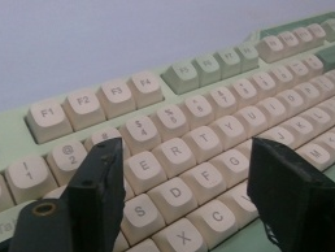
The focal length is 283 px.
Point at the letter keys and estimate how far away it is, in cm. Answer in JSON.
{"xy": [188, 189], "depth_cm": 12.9}
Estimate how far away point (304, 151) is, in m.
0.16
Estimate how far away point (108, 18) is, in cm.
27.5
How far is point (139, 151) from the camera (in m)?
0.14
